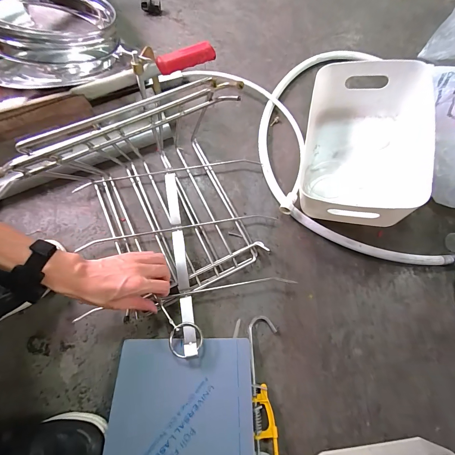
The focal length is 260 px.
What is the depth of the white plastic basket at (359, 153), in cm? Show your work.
Edge pixels: (369, 61), (369, 226)
True span: about 32.9 cm
Apparent span = 226 - 61 = 165 px
Depth = focal length * true span / apparent span = 260 * 32.9 / 165 = 51.8 cm
